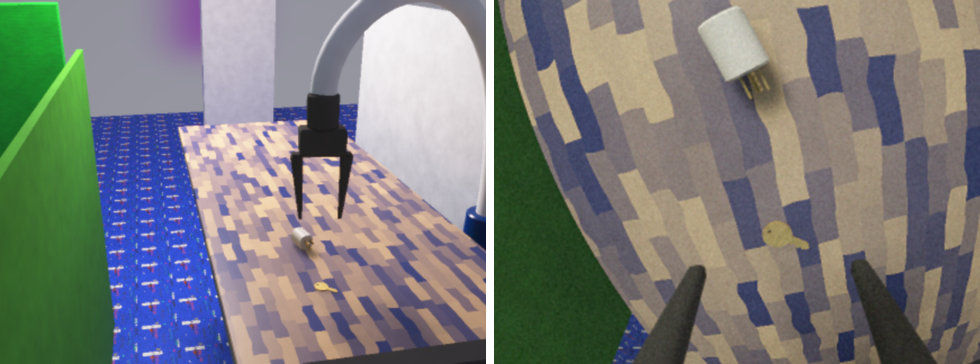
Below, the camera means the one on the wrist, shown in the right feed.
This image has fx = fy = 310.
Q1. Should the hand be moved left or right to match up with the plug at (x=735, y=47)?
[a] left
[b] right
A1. [a] left

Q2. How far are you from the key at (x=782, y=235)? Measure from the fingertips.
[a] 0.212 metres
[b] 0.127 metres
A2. [b] 0.127 metres

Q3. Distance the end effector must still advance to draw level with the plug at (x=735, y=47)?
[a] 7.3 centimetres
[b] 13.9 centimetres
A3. [a] 7.3 centimetres

